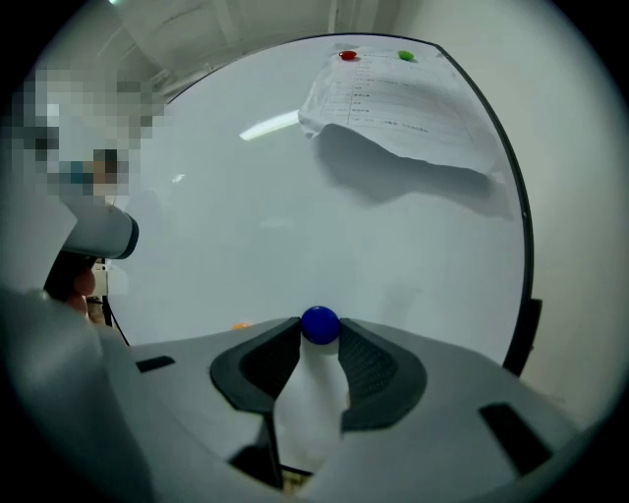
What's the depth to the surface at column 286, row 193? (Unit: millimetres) 124 mm, roughly.
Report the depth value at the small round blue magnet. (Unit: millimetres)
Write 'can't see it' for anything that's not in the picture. I'd say 102 mm.
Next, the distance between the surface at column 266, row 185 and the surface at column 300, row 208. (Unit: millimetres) About 43 mm apart.
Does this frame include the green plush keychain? nope
